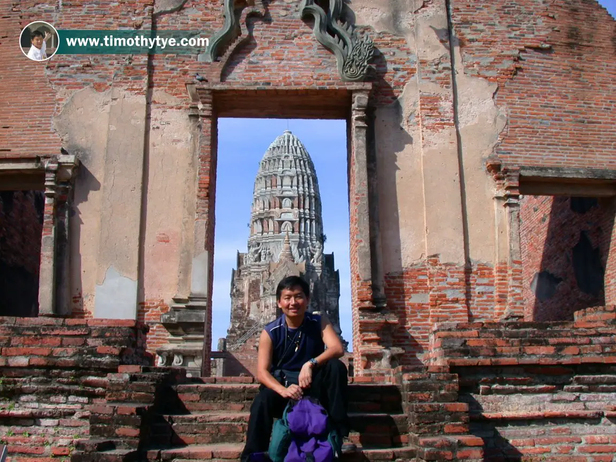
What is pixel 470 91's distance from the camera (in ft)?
34.3

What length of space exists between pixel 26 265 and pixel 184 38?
18.2ft

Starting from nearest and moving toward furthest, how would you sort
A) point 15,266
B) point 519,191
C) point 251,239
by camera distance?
point 519,191 < point 15,266 < point 251,239

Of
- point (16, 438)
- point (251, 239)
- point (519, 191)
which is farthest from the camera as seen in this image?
point (251, 239)

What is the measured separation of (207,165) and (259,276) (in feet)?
107

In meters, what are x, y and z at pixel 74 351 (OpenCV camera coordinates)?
(-2.13, 1.10, 6.34)

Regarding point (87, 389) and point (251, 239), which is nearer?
point (87, 389)

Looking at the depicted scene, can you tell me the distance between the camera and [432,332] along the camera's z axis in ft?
23.9

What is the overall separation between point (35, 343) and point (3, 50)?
243 inches

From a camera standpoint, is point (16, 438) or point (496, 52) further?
point (496, 52)

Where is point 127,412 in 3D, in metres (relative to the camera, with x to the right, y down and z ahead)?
(-1.42, 1.43, 5.48)

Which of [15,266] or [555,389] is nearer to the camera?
[555,389]

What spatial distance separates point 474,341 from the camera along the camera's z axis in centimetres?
665

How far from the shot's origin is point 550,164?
1018 centimetres

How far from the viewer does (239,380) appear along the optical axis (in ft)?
22.7

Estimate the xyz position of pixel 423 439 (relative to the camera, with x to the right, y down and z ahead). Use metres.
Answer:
(0.91, 1.64, 5.47)

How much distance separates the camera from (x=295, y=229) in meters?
44.9

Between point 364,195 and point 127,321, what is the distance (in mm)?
4261

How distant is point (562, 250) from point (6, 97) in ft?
32.3

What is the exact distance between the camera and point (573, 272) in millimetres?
12447

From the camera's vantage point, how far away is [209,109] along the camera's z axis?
33.0ft

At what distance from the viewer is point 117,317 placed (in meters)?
9.48

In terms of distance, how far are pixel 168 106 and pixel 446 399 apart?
251 inches
